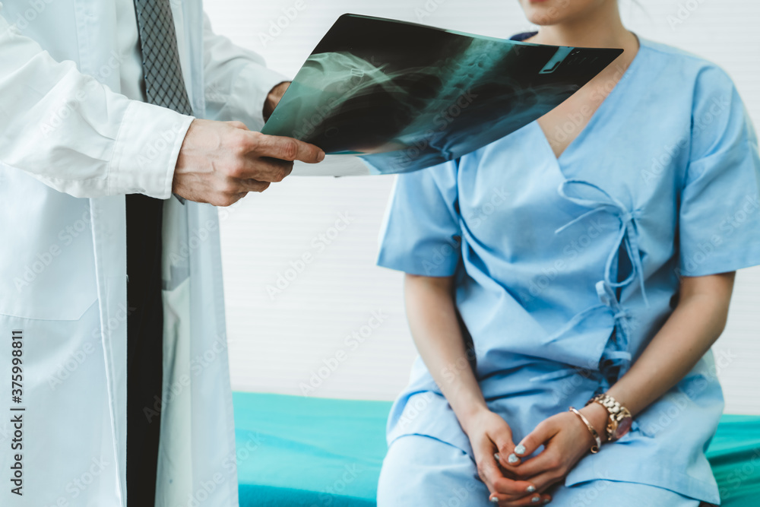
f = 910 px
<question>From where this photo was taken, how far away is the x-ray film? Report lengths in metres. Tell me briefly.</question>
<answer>1.02m, roughly.</answer>
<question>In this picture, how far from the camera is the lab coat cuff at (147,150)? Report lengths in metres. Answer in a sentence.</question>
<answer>It's 1.02m away.</answer>
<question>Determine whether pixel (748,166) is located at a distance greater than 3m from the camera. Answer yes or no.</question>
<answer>No</answer>
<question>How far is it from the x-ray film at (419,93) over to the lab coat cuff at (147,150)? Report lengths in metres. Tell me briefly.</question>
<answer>Close to 0.31m.</answer>
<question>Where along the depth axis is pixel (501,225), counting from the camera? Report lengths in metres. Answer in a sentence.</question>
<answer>I'd say 1.31m.</answer>
